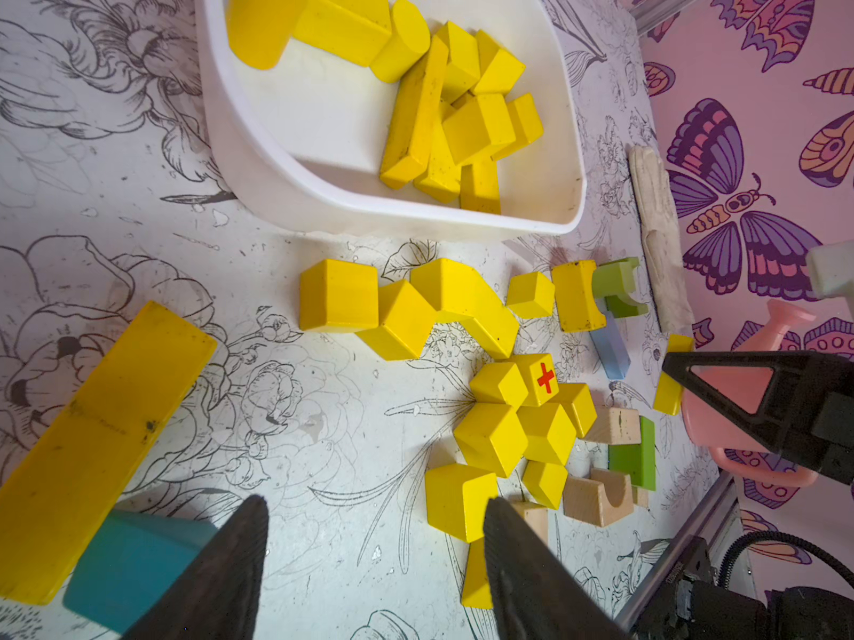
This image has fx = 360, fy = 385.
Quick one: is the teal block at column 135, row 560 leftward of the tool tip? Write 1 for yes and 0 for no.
1
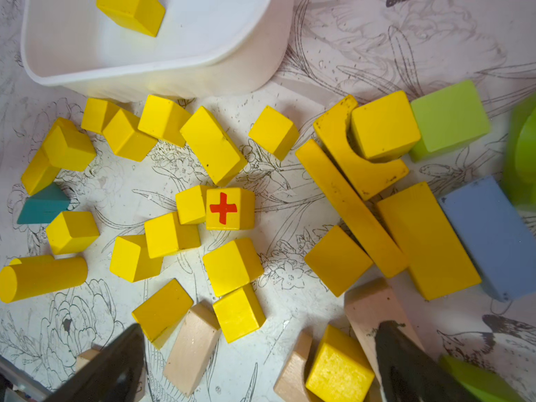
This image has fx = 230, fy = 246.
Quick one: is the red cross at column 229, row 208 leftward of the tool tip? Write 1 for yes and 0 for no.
1
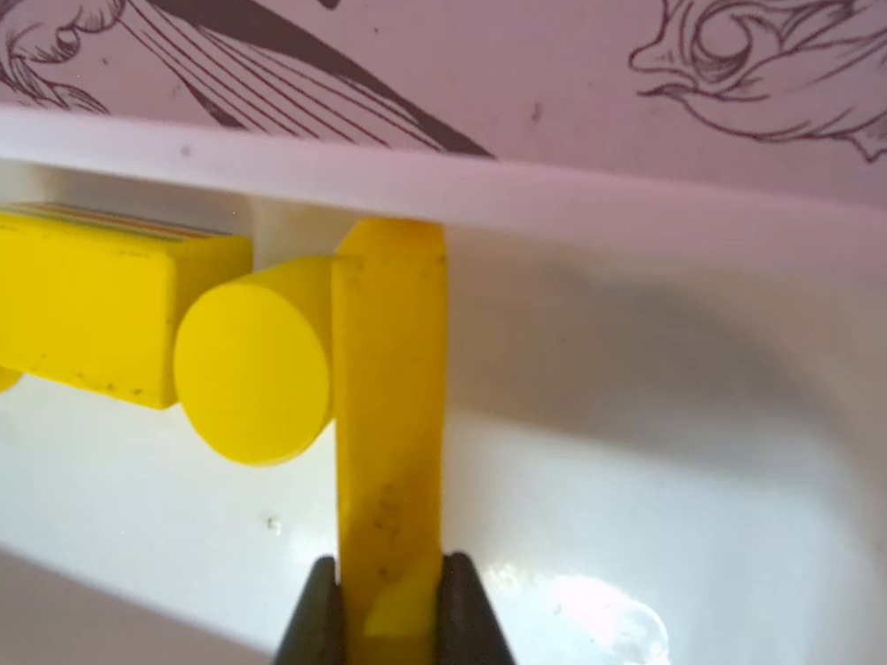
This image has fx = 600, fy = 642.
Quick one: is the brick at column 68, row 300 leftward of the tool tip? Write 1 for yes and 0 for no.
1
